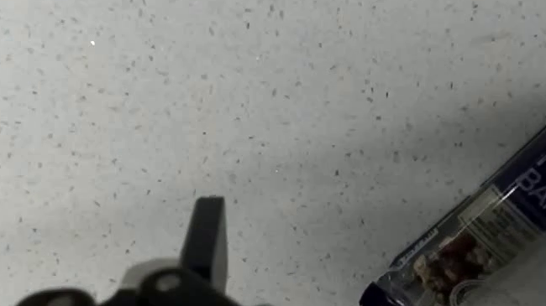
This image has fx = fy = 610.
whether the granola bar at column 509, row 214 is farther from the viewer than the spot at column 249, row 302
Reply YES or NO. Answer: NO
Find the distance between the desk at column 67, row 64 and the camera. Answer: About 12.0 inches.
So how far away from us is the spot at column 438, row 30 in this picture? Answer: About 11.1 inches from the camera.
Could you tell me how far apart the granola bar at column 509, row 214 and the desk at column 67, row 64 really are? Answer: It's about 8.8 inches.
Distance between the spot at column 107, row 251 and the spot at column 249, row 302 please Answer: Around 3.2 inches.
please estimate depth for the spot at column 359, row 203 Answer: About 12.2 inches.
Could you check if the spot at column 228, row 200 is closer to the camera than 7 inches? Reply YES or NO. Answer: NO
